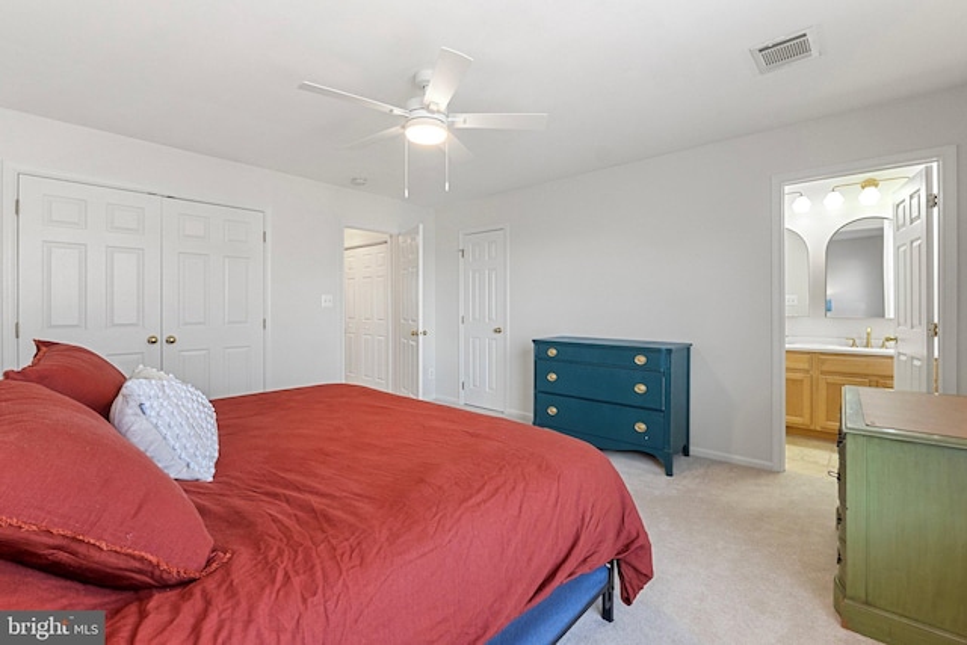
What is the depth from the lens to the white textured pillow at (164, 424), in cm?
126.1
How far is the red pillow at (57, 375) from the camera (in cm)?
139.8
